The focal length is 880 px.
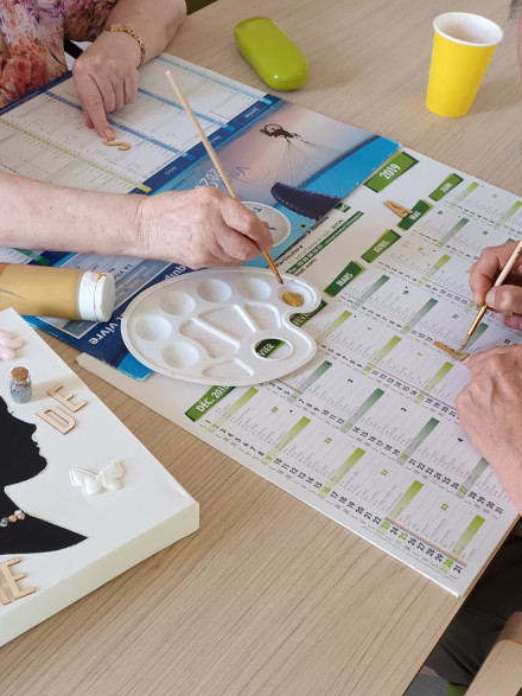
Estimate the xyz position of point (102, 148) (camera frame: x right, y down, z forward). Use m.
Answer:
(-0.22, -0.27, 1.22)

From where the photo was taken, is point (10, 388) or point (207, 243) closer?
point (10, 388)

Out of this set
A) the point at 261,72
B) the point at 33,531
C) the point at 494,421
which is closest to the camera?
the point at 33,531

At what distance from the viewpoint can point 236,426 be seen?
0.88 meters

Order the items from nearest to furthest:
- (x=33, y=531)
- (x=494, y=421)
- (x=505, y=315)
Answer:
1. (x=33, y=531)
2. (x=494, y=421)
3. (x=505, y=315)

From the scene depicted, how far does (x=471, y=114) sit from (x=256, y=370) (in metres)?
0.71

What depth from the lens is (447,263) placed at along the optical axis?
3.69 ft

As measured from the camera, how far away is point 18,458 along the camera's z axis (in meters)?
0.76

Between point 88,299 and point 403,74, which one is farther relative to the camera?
point 403,74

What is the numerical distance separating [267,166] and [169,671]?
2.46ft

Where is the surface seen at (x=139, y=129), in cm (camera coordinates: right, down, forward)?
(-17, -31, 127)

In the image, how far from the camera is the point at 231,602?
2.39ft

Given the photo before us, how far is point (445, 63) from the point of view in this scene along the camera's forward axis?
52.7 inches

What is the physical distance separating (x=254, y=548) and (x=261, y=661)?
0.11m

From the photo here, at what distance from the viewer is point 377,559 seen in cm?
78

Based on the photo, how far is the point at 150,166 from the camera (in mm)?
1194

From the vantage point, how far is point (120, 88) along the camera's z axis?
129 cm

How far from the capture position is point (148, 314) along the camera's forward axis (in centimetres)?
98

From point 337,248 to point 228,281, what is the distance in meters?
0.16

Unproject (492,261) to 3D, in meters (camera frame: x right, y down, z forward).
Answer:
(0.27, -0.10, 1.06)

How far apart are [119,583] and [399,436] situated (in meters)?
0.33

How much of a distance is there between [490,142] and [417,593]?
0.82 meters

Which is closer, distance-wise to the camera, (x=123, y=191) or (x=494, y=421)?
(x=494, y=421)
